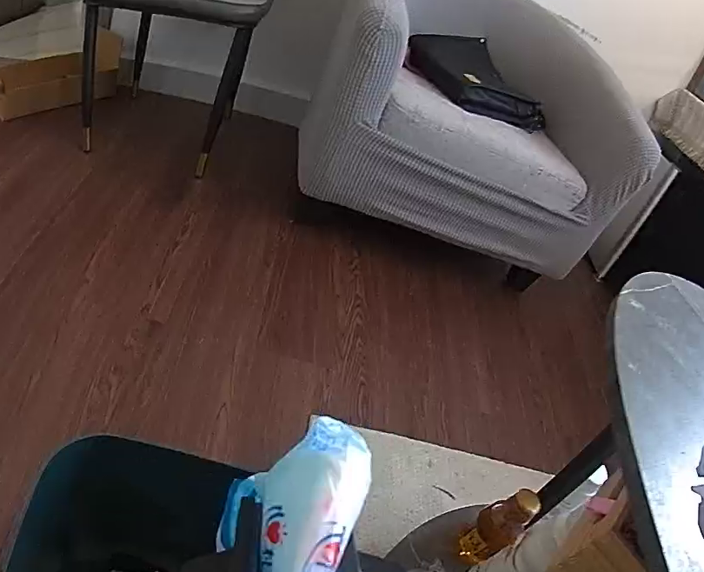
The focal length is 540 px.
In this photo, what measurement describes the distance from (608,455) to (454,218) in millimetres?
704

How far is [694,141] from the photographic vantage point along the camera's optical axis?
1.37 meters

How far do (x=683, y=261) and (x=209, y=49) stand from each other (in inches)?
63.75

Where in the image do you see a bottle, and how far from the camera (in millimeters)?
[496, 526], 518 millimeters

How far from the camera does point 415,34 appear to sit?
1283mm

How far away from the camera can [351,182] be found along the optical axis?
3.496 feet

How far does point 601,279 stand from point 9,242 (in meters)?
1.65

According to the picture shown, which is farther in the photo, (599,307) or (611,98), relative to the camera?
(599,307)

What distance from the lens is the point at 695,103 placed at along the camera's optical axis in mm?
1376

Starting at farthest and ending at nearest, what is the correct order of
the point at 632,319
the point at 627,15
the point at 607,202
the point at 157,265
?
the point at 627,15
the point at 607,202
the point at 157,265
the point at 632,319

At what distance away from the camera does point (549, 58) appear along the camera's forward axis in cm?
124.0

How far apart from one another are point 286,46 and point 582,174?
88.3 centimetres

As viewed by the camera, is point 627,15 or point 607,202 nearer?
point 607,202

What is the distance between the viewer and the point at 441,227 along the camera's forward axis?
3.701 feet

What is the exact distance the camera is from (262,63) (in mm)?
1479

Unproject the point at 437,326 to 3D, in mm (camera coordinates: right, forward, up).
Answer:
(178, 1101, -81)

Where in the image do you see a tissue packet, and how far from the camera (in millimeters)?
[310,551], 82 millimeters

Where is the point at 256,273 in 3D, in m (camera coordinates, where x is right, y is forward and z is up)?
(-0.182, 1.021, 0.026)

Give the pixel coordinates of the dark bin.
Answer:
[89, 500]

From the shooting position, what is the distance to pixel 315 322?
972mm
